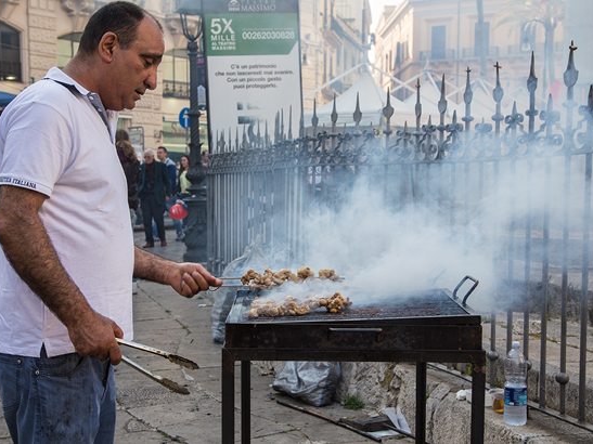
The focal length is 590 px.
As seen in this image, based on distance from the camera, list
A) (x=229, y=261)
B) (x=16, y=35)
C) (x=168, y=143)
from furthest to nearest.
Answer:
(x=168, y=143) → (x=16, y=35) → (x=229, y=261)

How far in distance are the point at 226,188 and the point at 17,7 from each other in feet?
73.5

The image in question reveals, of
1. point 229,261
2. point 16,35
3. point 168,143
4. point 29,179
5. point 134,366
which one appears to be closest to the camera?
point 29,179

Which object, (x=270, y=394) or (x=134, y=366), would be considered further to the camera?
(x=270, y=394)

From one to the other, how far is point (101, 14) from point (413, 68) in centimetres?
6470

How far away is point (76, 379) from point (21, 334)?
24 centimetres

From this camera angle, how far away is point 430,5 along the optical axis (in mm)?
60973

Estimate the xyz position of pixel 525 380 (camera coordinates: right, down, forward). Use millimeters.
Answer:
(1250, 871, 3309)

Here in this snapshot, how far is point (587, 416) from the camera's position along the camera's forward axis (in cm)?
314

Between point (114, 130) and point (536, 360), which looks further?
point (536, 360)

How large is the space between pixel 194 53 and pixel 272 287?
22.8 feet

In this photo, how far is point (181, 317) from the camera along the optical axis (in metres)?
6.75

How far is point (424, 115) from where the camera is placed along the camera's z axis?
1369 centimetres

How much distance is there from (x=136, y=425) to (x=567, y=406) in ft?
8.66

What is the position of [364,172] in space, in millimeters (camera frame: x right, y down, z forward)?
(528, -384, 4617)

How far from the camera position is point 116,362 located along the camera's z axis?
1.82 meters

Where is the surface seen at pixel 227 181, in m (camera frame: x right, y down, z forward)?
(-0.86, -0.50, 7.19)

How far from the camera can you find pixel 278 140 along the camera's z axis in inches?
224

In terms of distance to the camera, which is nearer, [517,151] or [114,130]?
[114,130]

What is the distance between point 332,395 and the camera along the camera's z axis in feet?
14.8

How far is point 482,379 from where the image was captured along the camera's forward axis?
2420 millimetres

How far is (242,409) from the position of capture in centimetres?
272

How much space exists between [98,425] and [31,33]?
88.3ft
